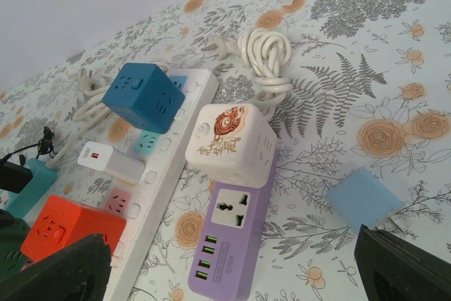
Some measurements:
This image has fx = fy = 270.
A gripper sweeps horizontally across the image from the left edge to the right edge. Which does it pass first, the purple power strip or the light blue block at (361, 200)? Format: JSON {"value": "the purple power strip"}
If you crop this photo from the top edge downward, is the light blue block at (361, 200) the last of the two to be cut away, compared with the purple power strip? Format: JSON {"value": "no"}
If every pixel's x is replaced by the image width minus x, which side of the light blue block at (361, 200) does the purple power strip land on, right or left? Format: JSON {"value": "right"}
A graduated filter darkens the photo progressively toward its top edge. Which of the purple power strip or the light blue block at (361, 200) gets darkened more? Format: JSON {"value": "the light blue block"}
